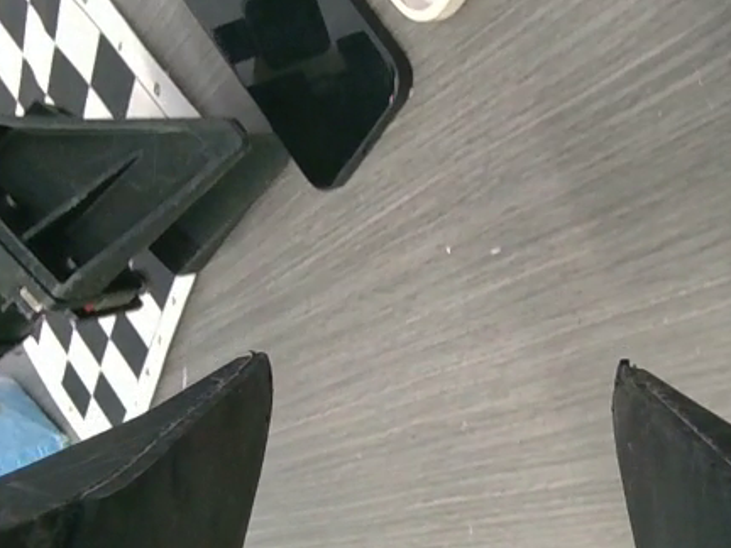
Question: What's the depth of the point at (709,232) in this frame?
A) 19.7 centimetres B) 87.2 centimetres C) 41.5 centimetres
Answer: A) 19.7 centimetres

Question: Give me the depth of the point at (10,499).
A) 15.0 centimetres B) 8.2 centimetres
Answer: B) 8.2 centimetres

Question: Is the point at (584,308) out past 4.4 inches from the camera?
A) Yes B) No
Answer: A) Yes

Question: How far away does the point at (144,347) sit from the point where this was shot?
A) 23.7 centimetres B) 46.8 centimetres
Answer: B) 46.8 centimetres

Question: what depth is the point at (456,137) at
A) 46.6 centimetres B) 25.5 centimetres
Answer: B) 25.5 centimetres

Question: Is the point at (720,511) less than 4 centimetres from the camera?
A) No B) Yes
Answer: A) No

